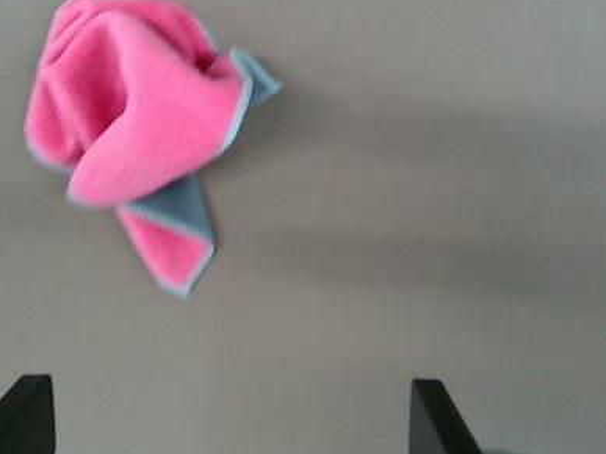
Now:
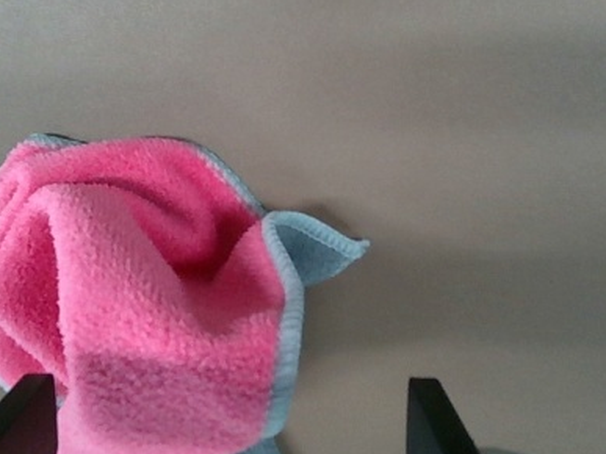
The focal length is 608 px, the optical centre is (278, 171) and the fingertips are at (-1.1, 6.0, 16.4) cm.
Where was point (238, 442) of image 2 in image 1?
[211, 143]
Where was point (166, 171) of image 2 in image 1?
[172, 20]
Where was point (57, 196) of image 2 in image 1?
[118, 15]
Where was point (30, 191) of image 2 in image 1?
[94, 14]
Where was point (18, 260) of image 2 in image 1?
[79, 54]
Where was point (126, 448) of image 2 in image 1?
[150, 143]
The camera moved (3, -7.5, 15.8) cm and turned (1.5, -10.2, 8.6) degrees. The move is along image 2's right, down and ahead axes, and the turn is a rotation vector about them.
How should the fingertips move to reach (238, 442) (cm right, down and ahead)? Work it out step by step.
Same point in image 1: (211, 143)
Lens distortion: small
Corrected for the turn = (211, 143) rotated by (-1.5, 10.2, -8.6) degrees = (317, 161)
Shift in y = 161 − 442 = -281 px
Pixels from centre = 161 − 171 = -10 px
Depth = (focal length × move down − pixels from centre × move ahead) ÷ shift = (608 × (-7.5) − (-10) × 15.8) ÷ (-281) = (-4560 − (-158)) ÷ (-281) = -4402 ÷ (-281) = 15.7 cm
Right of the camera = (x − centre x) × depth ÷ focal length = (238 − 278) × 15.7 ÷ 608 = -1.0 cm
Down from the camera = (y − centre y) × depth ÷ focal length = (442 − 171) × 15.7 ÷ 608 = 7.0 cm
Offset = (right, down, depth) − fingertips = (-1.0, 7.0, 15.7) − (-1.1, 6.0, 16.4) = (0.1, 1.0, -0.7) cm
Would closing now pinch that exact spot? yes
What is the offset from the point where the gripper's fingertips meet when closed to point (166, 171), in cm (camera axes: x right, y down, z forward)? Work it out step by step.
Same point in image 1: (172, 20)
Lens distortion: small
Corrected for the turn = (172, 20) rotated by (-1.5, 10.2, -8.6) degrees = (262, 48)
Shift in y = 48 − 171 = -123 px
Pixels from centre = 48 − 171 = -123 px
Depth = (focal length × move down − pixels from centre × move ahead) ÷ shift = (608 × (-7.5) − (-123) × 15.8) ÷ (-123) = (-4560 − (-1943.4)) ÷ (-123) = -2616.6 ÷ (-123) = 21.3 cm
Right of the camera = (x − centre x) × depth ÷ focal length = (166 − 278) × 21.3 ÷ 608 = -3.9 cm
Down from the camera = (y − centre y) × depth ÷ focal length = (171 − 171) × 21.3 ÷ 608 = 0.0 cm
Offset = (right, down, depth) − fingertips = (-3.9, 0.0, 21.3) − (-1.1, 6.0, 16.4) = (-2.8, -6.0, 4.9) cm
Would closing now pinch that exact spot? no
